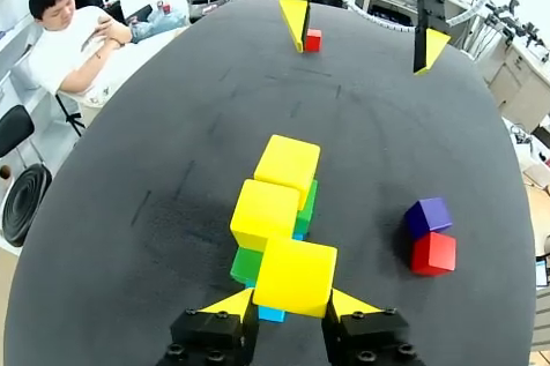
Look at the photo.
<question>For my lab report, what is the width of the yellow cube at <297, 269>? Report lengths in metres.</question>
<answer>About 0.030 m, judging by the image.</answer>
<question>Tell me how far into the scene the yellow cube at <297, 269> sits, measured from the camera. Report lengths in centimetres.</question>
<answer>Close to 9.9 cm.</answer>
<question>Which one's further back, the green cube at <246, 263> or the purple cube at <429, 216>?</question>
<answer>The purple cube is deeper.</answer>
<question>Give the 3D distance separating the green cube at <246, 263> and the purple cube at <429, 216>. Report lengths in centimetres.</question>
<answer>It's about 15.9 cm.</answer>
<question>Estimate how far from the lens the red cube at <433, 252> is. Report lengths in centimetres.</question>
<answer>Around 17.6 cm.</answer>
